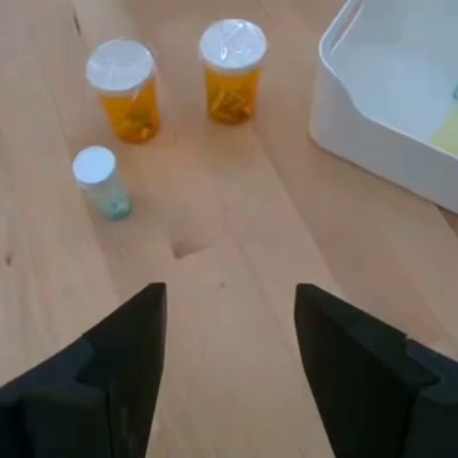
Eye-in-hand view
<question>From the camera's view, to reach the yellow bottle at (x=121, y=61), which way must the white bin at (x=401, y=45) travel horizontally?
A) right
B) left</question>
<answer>B) left</answer>
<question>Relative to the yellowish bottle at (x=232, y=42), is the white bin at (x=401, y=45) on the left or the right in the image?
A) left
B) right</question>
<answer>B) right</answer>
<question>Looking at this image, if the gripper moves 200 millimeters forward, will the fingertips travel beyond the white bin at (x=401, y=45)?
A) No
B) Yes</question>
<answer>A) No</answer>
